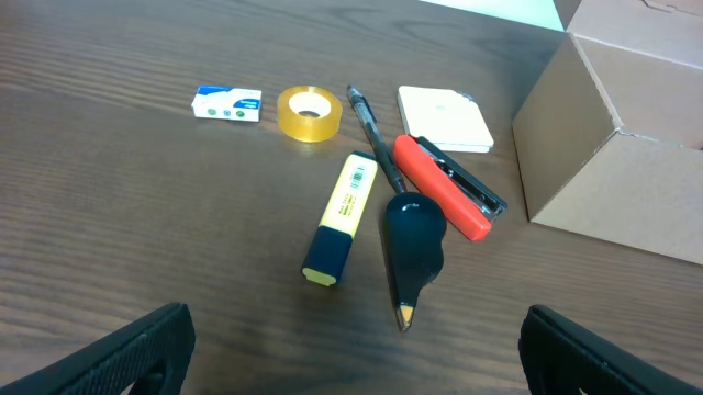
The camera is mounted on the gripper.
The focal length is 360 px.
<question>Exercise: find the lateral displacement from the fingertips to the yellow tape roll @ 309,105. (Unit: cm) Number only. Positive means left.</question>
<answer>3.9</answer>
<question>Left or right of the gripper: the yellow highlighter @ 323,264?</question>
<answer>left</answer>
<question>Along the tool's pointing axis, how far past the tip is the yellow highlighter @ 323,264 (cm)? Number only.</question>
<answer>10.6</answer>
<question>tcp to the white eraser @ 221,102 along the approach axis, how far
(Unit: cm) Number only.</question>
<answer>22.6</answer>
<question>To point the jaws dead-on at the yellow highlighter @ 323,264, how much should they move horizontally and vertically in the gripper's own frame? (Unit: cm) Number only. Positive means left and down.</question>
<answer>[1.8, 6.0]</answer>
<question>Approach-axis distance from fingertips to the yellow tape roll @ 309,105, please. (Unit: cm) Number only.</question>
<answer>24.5</answer>
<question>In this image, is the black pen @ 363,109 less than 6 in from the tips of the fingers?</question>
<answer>No.</answer>
